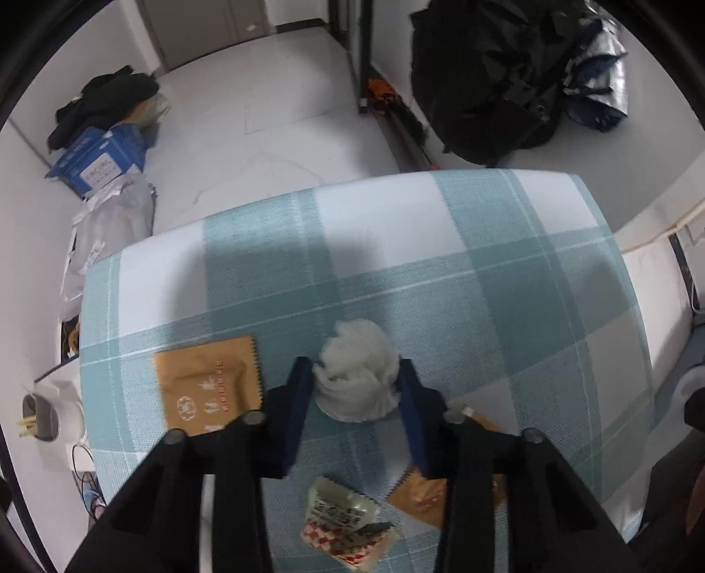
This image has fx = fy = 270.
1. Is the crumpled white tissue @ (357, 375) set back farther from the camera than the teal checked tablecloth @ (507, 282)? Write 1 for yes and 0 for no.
0
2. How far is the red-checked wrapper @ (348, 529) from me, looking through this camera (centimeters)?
9.4
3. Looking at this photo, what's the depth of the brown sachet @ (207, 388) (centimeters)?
11.9
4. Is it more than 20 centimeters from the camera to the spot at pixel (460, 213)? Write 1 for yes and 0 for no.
0
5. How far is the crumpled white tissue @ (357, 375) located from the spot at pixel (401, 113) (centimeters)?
86.9
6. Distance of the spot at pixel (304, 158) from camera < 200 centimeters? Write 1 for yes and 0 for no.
1
